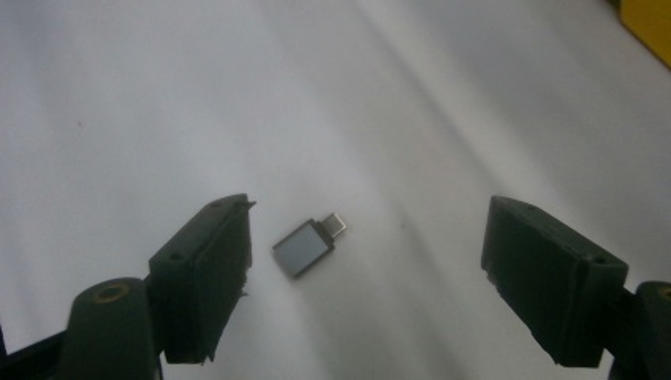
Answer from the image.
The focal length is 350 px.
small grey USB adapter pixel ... (307, 244)
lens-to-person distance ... not in view
